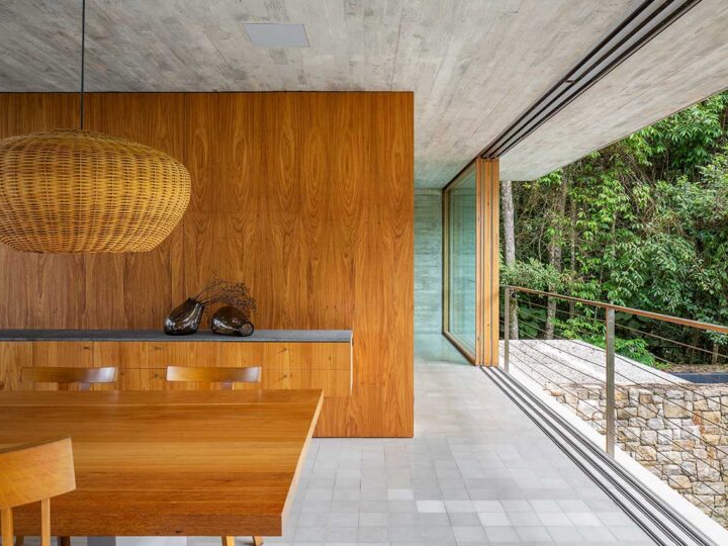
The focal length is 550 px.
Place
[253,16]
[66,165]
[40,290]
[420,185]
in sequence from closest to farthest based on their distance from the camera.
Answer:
[66,165]
[253,16]
[40,290]
[420,185]

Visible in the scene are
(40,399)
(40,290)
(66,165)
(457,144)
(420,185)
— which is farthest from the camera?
(420,185)

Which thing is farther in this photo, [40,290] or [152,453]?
[40,290]

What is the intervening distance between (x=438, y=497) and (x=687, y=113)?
1080cm

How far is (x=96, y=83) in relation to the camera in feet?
12.2

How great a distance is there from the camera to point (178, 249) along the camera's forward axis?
3940mm

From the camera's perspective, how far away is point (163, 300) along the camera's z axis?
3.96 meters

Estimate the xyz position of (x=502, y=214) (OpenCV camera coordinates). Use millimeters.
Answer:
(2911, -1228, 11619)

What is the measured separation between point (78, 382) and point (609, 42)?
10.8 ft

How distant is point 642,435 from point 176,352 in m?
6.34

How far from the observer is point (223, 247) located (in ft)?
12.9

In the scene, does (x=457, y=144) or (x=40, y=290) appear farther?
(x=457, y=144)

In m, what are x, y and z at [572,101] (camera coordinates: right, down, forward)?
(1.56, -1.28, 4.13)

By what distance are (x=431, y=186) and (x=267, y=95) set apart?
18.2 feet

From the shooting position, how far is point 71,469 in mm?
1160

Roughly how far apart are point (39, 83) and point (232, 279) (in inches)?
73.3

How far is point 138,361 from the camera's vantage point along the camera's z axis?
3474mm

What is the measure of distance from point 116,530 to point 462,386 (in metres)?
4.67

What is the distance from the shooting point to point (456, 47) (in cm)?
318

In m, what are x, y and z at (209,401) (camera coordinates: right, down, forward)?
(-0.61, 0.51, 2.14)

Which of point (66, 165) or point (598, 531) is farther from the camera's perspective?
point (598, 531)

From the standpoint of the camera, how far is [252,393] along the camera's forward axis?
2281mm

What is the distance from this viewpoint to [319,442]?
3.87m
